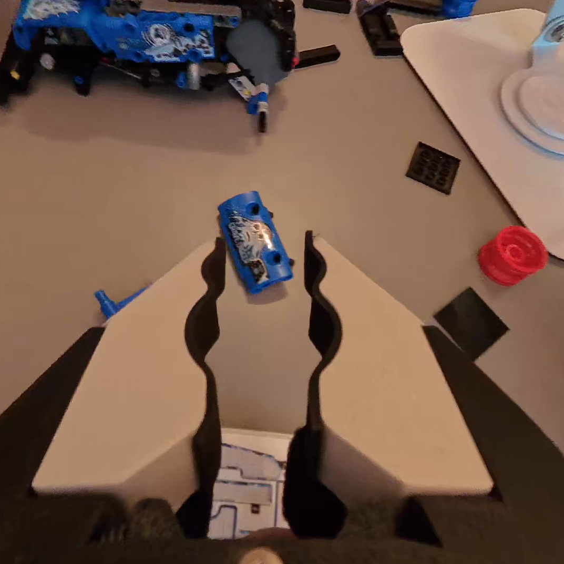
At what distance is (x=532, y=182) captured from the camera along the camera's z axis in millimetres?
300

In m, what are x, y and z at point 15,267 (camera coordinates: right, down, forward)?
(-0.138, -0.007, 0.213)

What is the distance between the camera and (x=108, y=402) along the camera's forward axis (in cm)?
7.4

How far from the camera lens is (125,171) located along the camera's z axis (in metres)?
0.25

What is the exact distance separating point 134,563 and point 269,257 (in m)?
0.18

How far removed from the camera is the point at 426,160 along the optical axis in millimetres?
291

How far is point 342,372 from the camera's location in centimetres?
8.3

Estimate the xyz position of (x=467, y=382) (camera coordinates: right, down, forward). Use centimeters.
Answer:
(3.5, 1.9, 8.2)

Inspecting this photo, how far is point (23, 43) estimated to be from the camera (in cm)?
23.1

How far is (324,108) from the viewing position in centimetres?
29.9

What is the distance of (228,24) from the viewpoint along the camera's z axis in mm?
228

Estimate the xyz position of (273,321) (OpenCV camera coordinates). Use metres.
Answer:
(-0.005, 0.021, 0.228)

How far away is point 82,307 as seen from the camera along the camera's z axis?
212 millimetres
